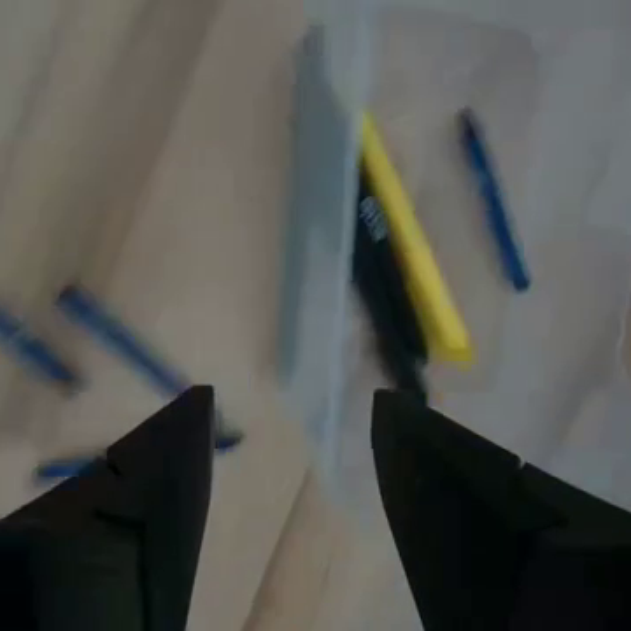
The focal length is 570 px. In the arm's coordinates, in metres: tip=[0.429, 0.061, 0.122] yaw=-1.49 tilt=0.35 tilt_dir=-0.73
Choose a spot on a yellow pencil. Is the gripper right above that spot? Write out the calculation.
Yellow pencil: at (440, 318)
Going straight down, the gripper lands at: (193, 331)
Gap right in the picture ≈ 0.112 m
Gap up in the picture ≈ 0.004 m
Picture right, in the arm's axes = (cos(yaw), sin(yaw)) = (cos(-1.49), sin(-1.49)) = (0.081, -0.997)
Picture up, in the arm's axes = (-sin(yaw), cos(yaw)) = (0.997, 0.081)
Move = gap right × picture right + gap up × picture up = 0.112 × (0.081, -0.997) + 0.004 × (0.997, 0.081) = (0.013, -0.111) m
New position = tip + move = (0.429, 0.061) + (0.013, -0.111) = (0.442, -0.050) m
Distance to move = √(0.013² + (-0.111)²) = 0.112 m
Lined up (within 0.02 m)? 0.112 ≥ 0.02, so no
